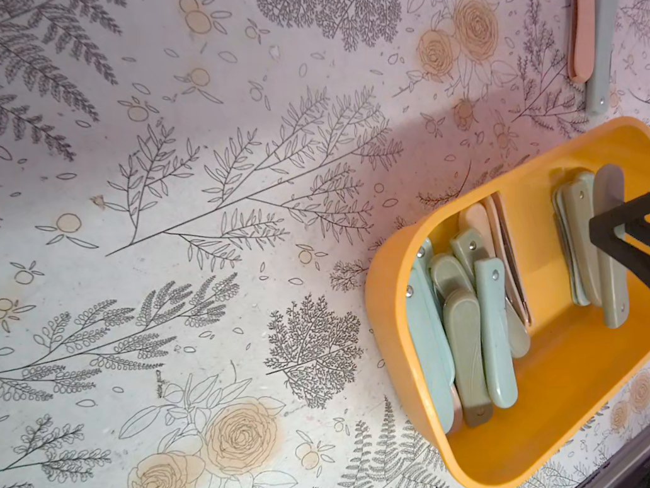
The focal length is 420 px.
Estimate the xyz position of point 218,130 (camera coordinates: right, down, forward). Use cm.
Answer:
(-5.1, -5.2, 24.1)

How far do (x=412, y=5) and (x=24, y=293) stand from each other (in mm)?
254

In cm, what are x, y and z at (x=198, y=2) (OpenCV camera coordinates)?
(-5.7, -10.9, 24.0)

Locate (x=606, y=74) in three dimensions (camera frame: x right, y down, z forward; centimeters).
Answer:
(23.5, -13.3, 32.9)

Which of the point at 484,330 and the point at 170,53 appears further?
the point at 484,330

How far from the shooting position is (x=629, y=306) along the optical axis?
297 mm

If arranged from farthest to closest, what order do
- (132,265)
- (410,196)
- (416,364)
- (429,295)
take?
(410,196), (429,295), (132,265), (416,364)

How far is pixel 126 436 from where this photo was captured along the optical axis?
0.732 feet

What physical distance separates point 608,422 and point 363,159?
33.2 centimetres

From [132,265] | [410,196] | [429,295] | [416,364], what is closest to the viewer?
[416,364]

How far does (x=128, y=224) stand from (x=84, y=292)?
0.114 feet

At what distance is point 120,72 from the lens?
0.748ft

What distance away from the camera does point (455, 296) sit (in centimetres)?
25.0

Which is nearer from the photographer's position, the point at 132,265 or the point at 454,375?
the point at 132,265

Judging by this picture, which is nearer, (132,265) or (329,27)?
(132,265)

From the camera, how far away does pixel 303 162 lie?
25.5cm

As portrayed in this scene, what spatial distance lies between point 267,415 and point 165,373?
5.8cm

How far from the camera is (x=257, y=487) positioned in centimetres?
24.1

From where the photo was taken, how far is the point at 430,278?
0.259m

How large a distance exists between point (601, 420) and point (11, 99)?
0.458 meters

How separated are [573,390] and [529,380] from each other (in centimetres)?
3.3

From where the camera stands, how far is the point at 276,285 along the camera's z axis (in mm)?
248

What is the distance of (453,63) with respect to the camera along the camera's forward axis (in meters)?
0.288
